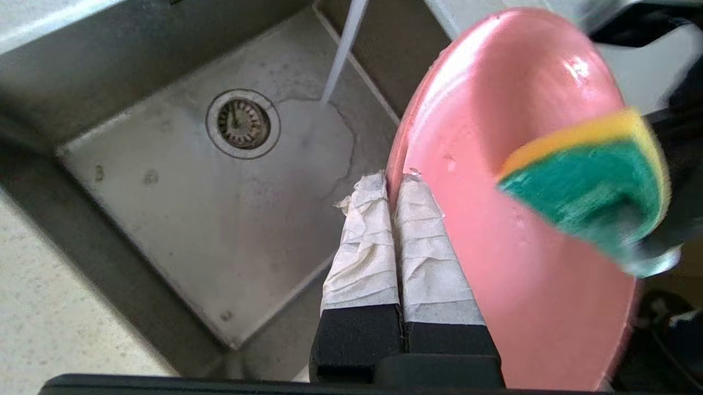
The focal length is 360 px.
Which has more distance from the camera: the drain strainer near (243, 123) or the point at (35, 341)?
the drain strainer near (243, 123)
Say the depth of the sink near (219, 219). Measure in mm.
557 mm
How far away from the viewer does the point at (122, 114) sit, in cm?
52.6 cm
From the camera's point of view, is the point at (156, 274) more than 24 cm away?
yes
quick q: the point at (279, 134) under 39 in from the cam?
yes
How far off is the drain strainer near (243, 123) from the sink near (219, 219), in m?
0.164 m
